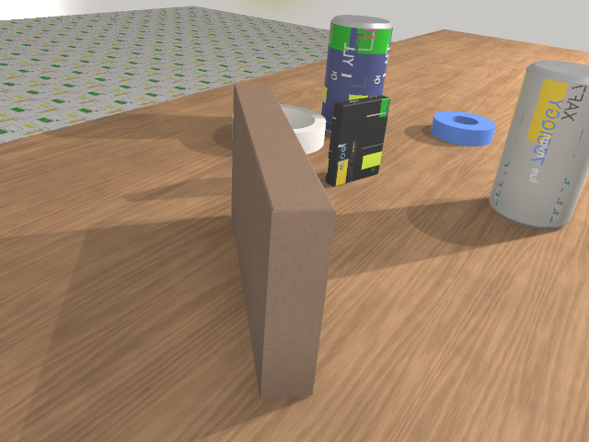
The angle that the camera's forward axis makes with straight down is 61 degrees.
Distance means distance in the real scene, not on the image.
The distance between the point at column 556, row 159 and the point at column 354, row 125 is 6 in.
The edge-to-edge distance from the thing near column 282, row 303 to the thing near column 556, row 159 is 8 in.
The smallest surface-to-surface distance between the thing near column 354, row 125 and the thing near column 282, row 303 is 3 in.
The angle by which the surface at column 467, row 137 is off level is 90 degrees.
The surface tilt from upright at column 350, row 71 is 0 degrees.
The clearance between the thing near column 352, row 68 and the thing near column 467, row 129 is 3 in.
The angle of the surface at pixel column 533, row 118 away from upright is 0 degrees.
